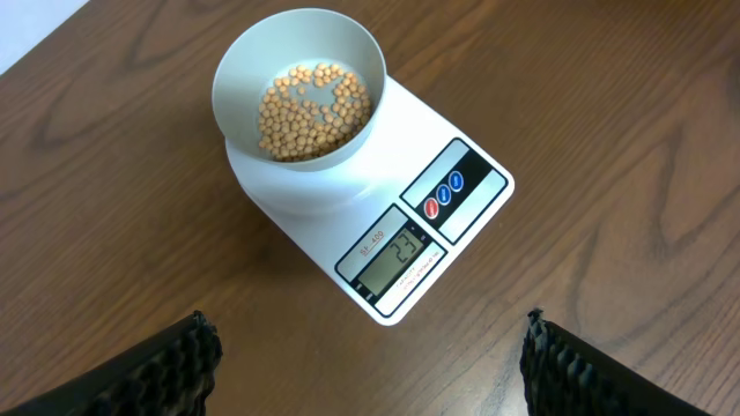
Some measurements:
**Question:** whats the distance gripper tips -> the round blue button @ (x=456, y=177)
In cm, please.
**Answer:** roughly 21.4 cm

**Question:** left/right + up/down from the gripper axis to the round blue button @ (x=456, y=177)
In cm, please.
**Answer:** right by 6.4 cm, down by 3.5 cm

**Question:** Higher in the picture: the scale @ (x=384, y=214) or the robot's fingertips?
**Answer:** the scale @ (x=384, y=214)

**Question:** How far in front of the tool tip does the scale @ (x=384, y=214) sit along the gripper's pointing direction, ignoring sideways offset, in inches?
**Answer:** roughly 7.3 in

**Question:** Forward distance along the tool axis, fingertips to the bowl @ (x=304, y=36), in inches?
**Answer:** roughly 9.3 in

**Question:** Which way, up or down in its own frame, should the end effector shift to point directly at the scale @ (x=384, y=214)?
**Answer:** down

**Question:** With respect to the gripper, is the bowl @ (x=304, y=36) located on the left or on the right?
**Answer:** left

